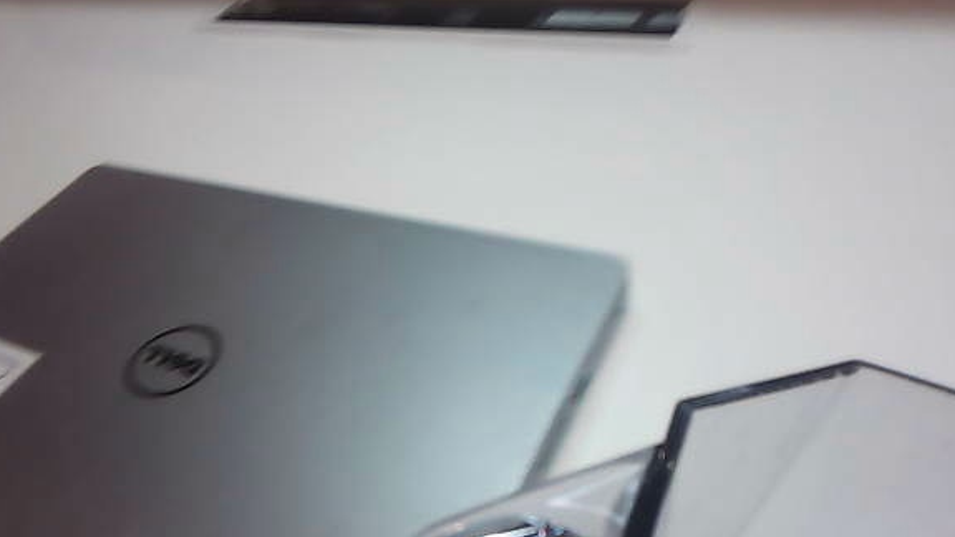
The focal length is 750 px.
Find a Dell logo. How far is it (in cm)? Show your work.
Location: (171, 362)
Opposite edges: (127, 384), (217, 338)
Span in pixels = √((217 - 127)² + (384 - 338)²) = 101 px
Real span ≈ 4.1 cm
Distance = focal length × real span / span in pixels = 750 × 4.1 / 101 = 30.4 cm
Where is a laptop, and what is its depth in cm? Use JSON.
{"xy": [209, 395], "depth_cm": 30.3}
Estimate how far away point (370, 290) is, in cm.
33.0
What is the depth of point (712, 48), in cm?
46.2
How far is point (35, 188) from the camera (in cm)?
49.1
